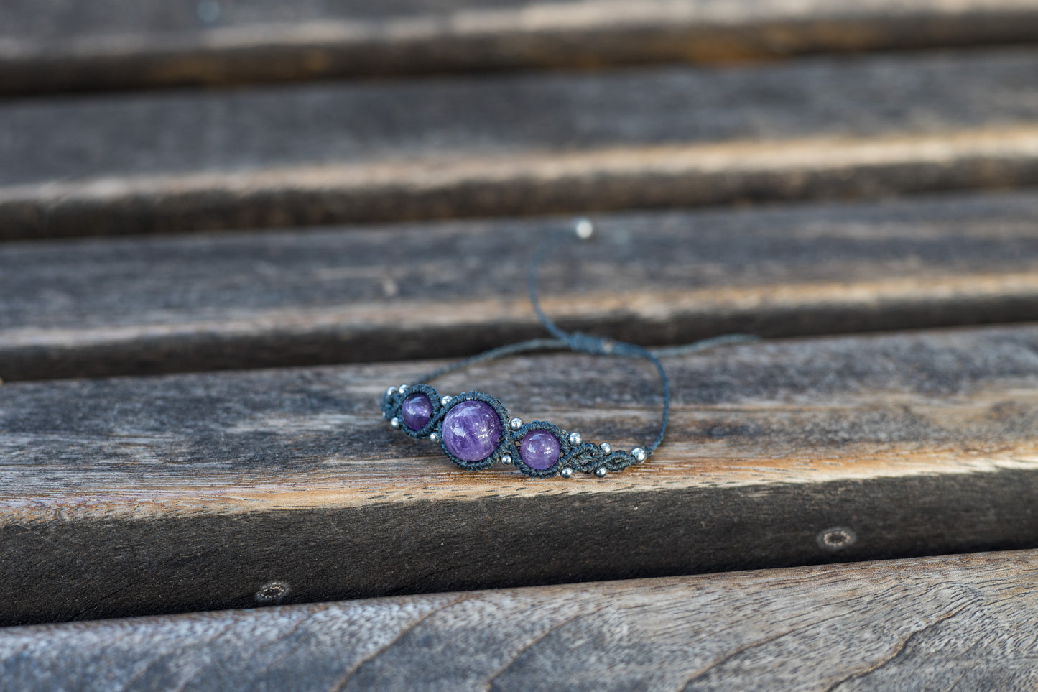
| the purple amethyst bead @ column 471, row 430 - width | 0.013m |
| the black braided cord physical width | 0.052m |
